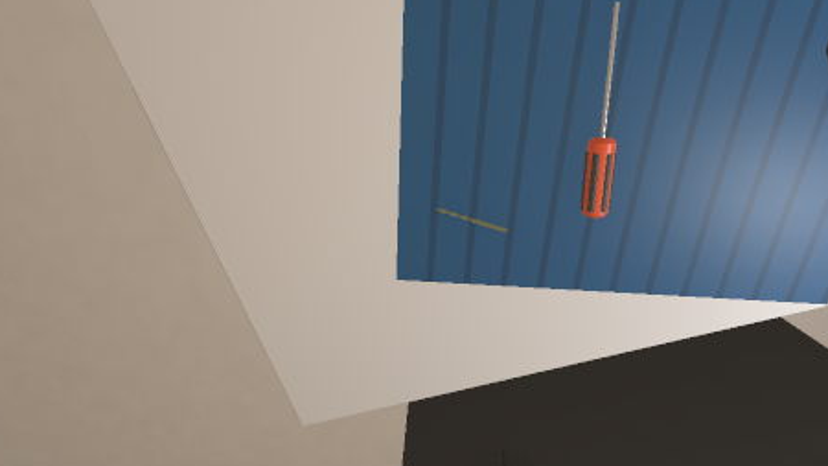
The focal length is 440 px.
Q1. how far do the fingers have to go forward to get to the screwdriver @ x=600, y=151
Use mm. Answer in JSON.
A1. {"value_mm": 257}

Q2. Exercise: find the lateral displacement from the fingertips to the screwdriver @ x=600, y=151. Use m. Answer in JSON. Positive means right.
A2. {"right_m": 0.095}

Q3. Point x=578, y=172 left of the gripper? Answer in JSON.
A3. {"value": false}

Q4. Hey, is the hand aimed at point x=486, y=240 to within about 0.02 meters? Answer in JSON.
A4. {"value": false}

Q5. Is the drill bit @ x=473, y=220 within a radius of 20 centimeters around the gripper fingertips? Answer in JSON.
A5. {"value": false}

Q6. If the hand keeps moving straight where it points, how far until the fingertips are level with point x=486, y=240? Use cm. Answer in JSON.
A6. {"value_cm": 27.3}

